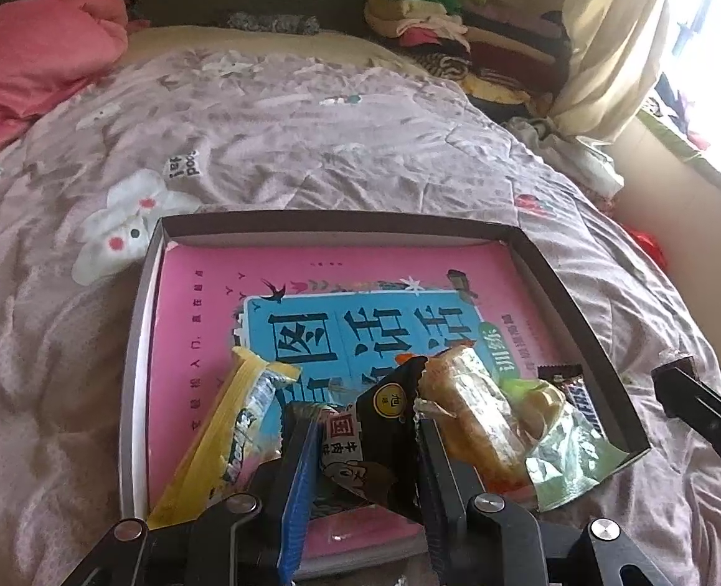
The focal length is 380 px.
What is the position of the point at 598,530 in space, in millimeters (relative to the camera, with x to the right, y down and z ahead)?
(49, 47, 56)

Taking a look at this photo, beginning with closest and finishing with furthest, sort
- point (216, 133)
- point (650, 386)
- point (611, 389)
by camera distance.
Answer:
point (611, 389) → point (650, 386) → point (216, 133)

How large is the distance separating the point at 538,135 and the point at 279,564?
5.523ft

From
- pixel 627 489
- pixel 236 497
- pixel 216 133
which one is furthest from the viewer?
pixel 216 133

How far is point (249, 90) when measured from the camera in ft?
1.840

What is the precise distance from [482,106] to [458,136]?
108.6 cm

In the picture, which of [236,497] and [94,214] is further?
[94,214]

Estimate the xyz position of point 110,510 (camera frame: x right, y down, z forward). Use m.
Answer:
(-0.118, 0.096, 0.129)

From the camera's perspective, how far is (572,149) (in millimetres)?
1251

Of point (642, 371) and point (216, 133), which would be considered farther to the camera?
point (216, 133)

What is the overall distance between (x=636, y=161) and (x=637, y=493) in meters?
1.749

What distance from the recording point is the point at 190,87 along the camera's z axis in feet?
1.740

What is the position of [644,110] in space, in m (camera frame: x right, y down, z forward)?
(1.300, -0.899, 1.282)

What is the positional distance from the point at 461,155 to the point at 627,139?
57.66 inches

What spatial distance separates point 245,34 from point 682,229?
1.927 metres

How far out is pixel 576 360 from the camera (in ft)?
0.845

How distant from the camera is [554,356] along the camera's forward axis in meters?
0.264

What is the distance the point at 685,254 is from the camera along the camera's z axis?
3.881ft

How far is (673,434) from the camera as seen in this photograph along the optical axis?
0.235 metres

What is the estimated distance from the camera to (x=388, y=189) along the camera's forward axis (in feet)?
1.323

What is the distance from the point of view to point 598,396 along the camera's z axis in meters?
0.235

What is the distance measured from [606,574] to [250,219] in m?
0.275
